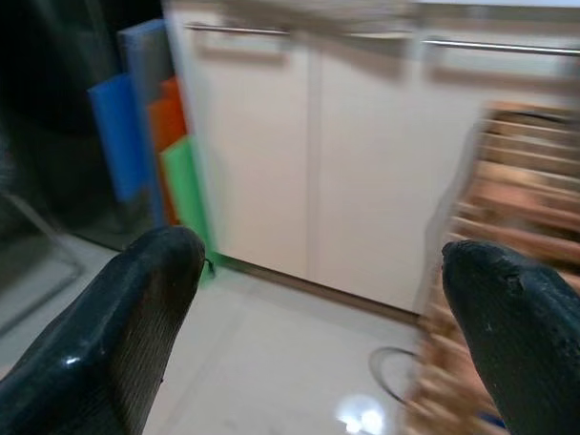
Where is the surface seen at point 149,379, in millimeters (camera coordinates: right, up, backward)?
(-27, -31, -75)

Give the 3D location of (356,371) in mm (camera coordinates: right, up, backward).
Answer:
(153, -356, -892)

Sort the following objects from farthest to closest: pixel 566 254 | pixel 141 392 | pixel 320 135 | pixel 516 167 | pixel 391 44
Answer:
1. pixel 320 135
2. pixel 391 44
3. pixel 516 167
4. pixel 566 254
5. pixel 141 392

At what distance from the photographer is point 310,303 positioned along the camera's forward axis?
41.35 inches

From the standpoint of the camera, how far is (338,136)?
2.401 feet

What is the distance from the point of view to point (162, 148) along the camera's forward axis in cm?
87.3

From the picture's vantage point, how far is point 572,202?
0.36 metres

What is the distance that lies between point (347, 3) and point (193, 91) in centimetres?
39.6

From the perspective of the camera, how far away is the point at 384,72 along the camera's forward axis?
2.047 ft

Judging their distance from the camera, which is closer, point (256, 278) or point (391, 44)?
point (391, 44)

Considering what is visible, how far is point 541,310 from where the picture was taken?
0.216 ft

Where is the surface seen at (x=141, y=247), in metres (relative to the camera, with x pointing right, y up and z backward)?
(-0.031, -0.006, -0.081)

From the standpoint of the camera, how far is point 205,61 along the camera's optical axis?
76.5 cm

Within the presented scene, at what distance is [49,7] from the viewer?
829mm

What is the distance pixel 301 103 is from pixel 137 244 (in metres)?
0.68

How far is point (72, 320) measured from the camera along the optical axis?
61 millimetres

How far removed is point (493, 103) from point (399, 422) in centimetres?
65.0

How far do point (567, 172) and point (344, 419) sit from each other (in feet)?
2.17

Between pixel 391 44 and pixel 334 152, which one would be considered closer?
pixel 391 44

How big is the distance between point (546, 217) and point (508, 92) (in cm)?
28.6

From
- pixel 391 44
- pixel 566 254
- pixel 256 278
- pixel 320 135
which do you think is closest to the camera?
pixel 566 254

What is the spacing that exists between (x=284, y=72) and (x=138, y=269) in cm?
68.8

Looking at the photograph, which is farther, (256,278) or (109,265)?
(256,278)
